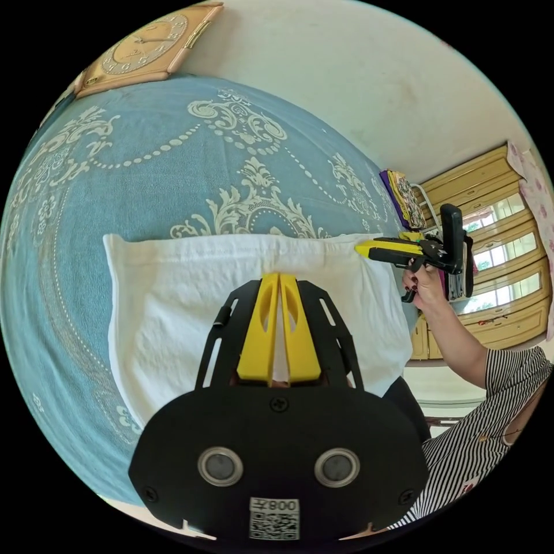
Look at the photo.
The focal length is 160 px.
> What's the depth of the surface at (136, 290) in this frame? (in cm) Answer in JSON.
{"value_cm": 16.3}
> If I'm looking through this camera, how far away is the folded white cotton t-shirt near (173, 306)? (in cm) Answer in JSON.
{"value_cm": 18.6}
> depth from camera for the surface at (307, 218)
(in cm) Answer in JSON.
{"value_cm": 37.8}
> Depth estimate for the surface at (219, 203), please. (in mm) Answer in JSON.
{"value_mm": 262}
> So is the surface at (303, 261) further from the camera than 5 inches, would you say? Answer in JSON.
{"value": true}
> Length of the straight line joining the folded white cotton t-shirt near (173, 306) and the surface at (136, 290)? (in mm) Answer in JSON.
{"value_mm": 57}
